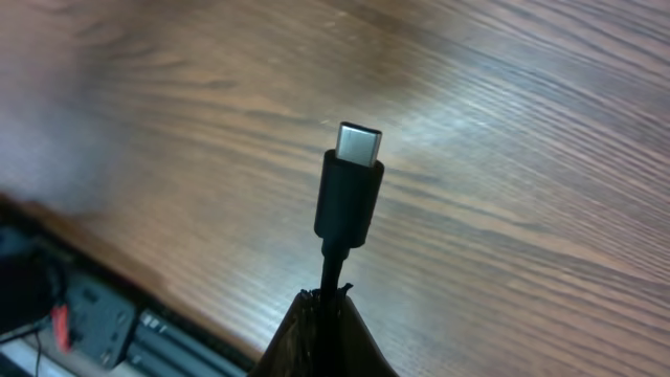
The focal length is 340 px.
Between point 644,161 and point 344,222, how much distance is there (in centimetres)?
23.6

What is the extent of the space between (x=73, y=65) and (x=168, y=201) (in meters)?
0.16

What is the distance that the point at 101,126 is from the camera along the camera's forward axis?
1.006ft

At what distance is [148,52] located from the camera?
0.953ft

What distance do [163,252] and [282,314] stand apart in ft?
0.39

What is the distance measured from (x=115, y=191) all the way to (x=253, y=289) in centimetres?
15.7

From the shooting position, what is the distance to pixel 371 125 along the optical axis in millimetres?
252

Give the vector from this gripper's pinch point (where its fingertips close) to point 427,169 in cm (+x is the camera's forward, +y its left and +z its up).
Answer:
(15.1, -6.9, 4.8)

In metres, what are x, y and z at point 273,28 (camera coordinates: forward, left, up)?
(0.264, 0.045, 0.123)

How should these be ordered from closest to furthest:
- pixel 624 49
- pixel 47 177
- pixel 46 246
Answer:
pixel 624 49
pixel 46 246
pixel 47 177

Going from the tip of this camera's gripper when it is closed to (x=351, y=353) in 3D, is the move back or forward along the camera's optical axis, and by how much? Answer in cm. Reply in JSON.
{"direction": "back", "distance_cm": 3.3}

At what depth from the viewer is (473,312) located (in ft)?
0.81

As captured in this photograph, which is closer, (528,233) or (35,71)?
(528,233)

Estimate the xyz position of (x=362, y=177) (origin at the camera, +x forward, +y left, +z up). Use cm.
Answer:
(8.4, -0.8, 0.2)

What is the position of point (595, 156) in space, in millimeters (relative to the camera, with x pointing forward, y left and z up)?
(222, -174, 20)

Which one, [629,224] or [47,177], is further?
[47,177]

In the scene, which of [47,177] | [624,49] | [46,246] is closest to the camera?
[624,49]

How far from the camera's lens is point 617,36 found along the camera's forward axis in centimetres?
21.5

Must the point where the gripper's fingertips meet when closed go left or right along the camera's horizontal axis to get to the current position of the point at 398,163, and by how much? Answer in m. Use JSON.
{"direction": "right", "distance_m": 0.049}

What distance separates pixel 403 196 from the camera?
0.823ft

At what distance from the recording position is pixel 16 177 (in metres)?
0.33

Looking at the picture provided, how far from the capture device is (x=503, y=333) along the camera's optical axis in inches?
9.56

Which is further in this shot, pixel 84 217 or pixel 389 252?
pixel 84 217

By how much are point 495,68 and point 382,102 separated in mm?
79

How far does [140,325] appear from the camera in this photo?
0.29 m

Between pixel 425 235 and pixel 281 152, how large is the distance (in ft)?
0.42

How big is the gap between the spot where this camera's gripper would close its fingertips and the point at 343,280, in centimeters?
17.6
